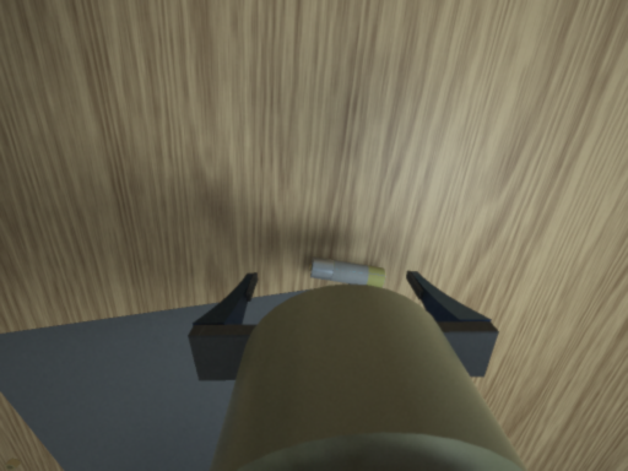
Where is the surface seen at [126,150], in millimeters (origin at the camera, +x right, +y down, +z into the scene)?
(-113, -52, 164)

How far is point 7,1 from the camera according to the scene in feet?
0.45

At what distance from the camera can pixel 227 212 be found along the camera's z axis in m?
0.18

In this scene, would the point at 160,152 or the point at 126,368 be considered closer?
the point at 160,152

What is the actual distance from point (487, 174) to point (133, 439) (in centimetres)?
37.7

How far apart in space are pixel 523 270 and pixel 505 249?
24 mm

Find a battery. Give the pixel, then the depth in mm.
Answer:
(346,272), 181 mm

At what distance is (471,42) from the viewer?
0.15m

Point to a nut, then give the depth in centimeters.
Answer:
(11, 464), 26.3 centimeters

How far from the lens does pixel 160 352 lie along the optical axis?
22.1 cm

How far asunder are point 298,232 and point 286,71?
95mm

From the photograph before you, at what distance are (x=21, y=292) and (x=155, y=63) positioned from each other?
0.635 ft

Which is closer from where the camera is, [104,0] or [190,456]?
[104,0]

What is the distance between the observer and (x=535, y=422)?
25.8 cm

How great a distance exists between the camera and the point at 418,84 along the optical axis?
15.3 centimetres

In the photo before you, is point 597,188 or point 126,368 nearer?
point 597,188

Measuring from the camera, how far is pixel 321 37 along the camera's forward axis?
14.4 centimetres

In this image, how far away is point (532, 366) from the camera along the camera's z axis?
231mm

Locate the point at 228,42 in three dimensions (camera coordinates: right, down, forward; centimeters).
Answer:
(-4.5, -10.3, 14.5)
